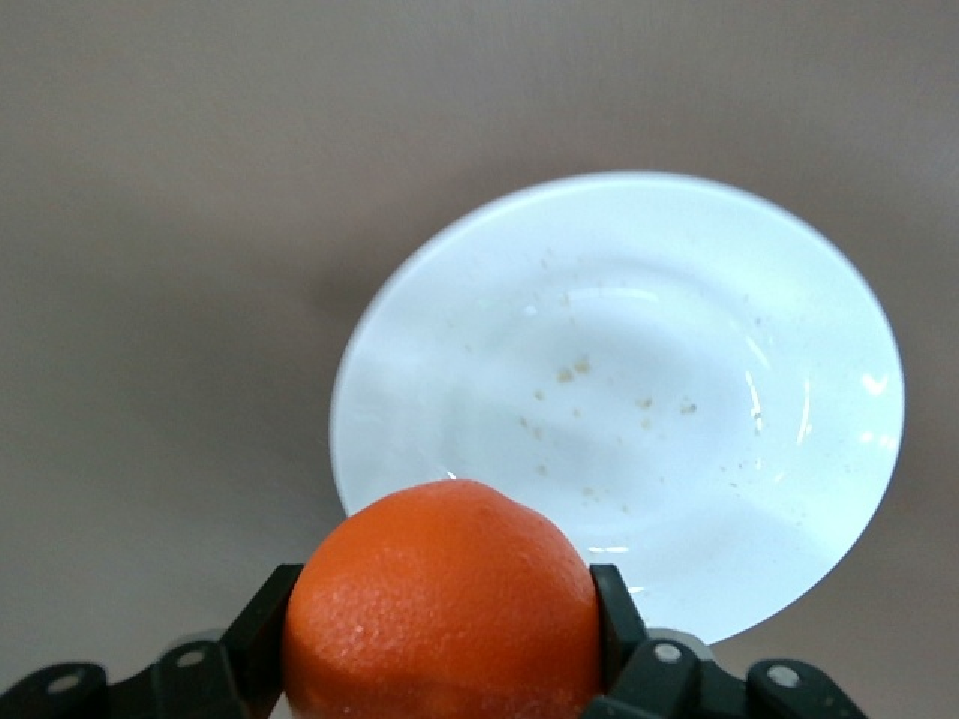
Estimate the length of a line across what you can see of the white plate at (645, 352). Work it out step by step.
True span: about 21.5 cm
Opposite edges: (381, 290), (887, 479)
Span in pixels = sqrt((887 - 381)^2 + (479 - 290)^2) = 540 px
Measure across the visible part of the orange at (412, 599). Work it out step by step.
True span: about 6.9 cm
Opposite edges: (291, 599), (597, 599)
Span in pixels = 597 - 291 = 306 px
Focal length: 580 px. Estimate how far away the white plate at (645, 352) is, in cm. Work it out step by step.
Depth = focal length * true span / span in pixels = 580 * 21.5 / 540 = 23.1 cm
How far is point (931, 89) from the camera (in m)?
0.210
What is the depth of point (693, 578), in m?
0.273
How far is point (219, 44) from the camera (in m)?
0.212
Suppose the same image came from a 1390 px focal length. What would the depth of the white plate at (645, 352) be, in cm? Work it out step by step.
Depth = focal length * true span / span in pixels = 1390 * 21.5 / 540 = 55.3 cm
